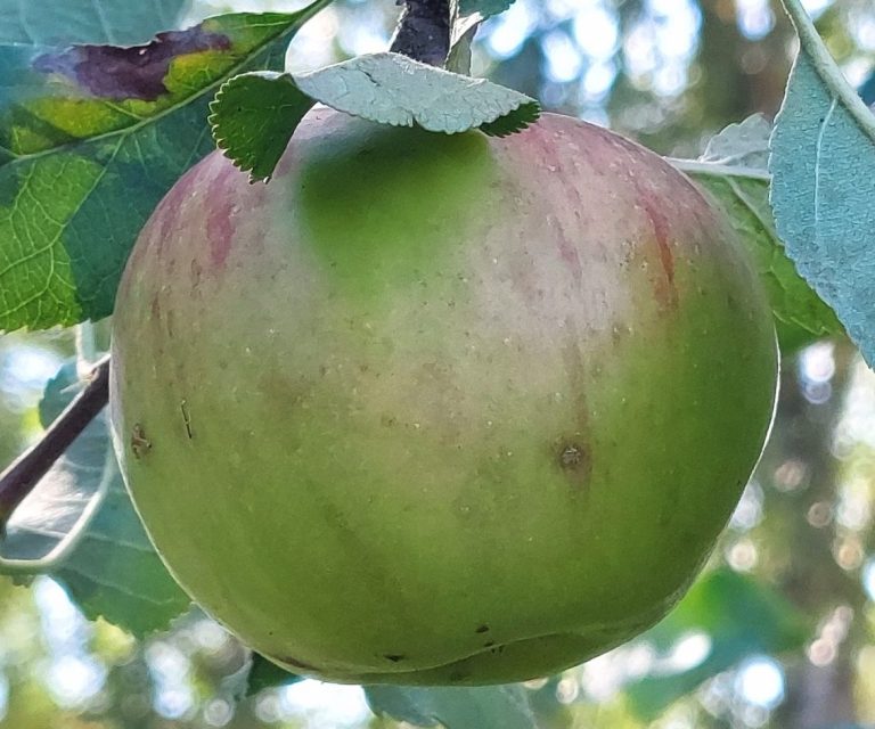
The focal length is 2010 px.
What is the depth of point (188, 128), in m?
0.286
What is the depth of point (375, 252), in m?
0.229
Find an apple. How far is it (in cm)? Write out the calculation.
Position in the image: (439, 395)
Opposite edges: (115, 418), (776, 368)
Apparent span = √((776 − 115)² + (418 − 368)²) = 663 px
Physical span ≈ 7.7 cm
Depth = focal length × physical span ÷ apparent span = 2010 × 7.7 ÷ 663 = 23.3 cm
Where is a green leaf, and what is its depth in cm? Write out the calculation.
Position in the image: (362, 96)
Opposite edges: (212, 114), (533, 100)
Apparent span = √((533 − 212)² + (114 − 100)²) = 321 px
Physical span ≈ 3.7 cm
Depth = focal length × physical span ÷ apparent span = 2010 × 3.7 ÷ 321 = 23.2 cm
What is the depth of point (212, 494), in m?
0.236
